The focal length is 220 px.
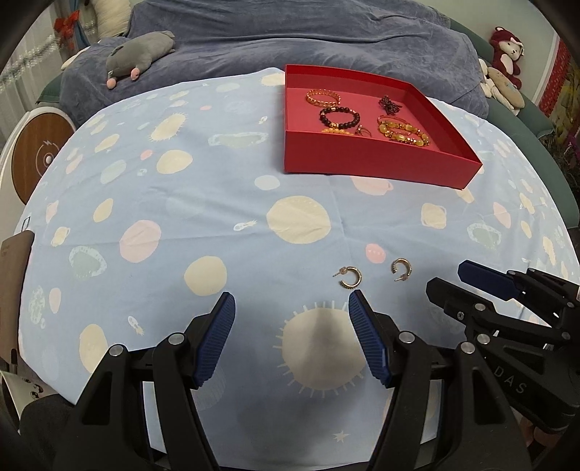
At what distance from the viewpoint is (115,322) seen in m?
0.132

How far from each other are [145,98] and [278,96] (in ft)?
1.030

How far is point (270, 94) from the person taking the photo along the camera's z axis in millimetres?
320

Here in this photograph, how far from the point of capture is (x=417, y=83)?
0.697 metres

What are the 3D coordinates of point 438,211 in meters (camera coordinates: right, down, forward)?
(0.161, -0.026, 0.204)

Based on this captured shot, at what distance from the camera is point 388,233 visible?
18.6cm

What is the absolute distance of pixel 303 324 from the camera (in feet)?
0.478

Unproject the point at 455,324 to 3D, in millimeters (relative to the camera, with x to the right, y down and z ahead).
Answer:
(142, 77, 142)

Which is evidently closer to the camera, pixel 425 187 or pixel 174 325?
pixel 174 325

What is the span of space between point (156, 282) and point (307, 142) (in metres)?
0.175

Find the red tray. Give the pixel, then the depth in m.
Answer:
(377, 159), 0.199 m

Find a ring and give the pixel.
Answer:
(363, 130)

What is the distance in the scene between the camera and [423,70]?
700 mm

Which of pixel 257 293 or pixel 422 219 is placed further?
pixel 422 219

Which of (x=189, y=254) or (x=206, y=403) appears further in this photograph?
(x=189, y=254)

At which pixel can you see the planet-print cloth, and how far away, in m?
[174, 202], 0.195 m

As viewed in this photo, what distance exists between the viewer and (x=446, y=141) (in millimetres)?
247

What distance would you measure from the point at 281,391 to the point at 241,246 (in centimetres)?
11.3

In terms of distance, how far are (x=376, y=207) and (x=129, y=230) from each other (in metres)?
0.241

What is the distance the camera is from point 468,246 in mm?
183
